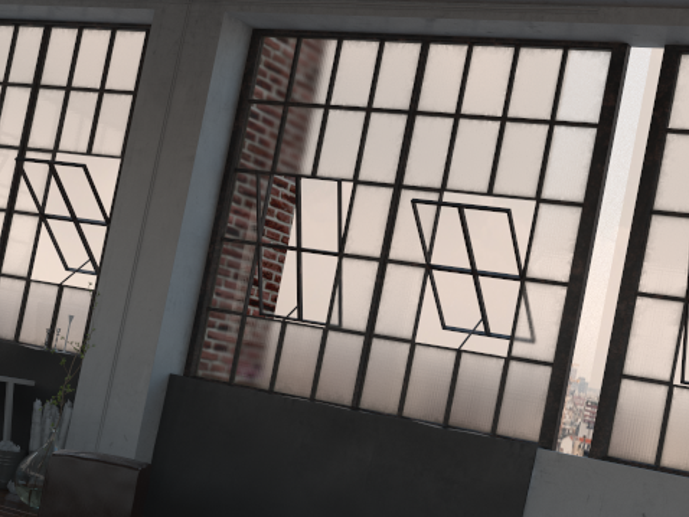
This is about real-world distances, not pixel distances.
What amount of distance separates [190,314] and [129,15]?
2.08 meters

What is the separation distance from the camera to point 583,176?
704 cm

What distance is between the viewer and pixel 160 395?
805 cm

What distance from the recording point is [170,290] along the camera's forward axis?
26.3 feet

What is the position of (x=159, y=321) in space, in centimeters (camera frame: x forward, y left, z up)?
(800, 113, -39)

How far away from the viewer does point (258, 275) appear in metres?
8.15

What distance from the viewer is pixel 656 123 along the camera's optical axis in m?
6.84

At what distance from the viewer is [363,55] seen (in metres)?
7.97

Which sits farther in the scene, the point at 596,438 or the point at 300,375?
the point at 300,375

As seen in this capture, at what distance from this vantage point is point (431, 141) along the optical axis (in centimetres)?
760

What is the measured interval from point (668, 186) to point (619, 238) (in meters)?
29.5

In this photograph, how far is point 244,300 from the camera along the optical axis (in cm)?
810

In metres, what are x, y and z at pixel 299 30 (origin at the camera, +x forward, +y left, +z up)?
(8.23, 0.27, 1.42)

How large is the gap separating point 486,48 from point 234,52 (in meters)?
1.70

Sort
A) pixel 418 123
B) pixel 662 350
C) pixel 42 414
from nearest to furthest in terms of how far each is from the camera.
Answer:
pixel 662 350, pixel 418 123, pixel 42 414

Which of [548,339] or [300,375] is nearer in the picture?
[548,339]

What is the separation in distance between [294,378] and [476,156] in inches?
68.2

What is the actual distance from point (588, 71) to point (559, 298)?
129 centimetres

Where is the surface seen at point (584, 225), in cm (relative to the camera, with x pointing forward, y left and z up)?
(694, -131, 19)

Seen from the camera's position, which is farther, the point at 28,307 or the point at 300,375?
the point at 28,307

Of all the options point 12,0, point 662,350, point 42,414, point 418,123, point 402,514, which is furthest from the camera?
point 12,0

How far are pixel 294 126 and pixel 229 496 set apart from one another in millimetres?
2325

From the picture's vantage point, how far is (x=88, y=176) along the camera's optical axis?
8.61 meters
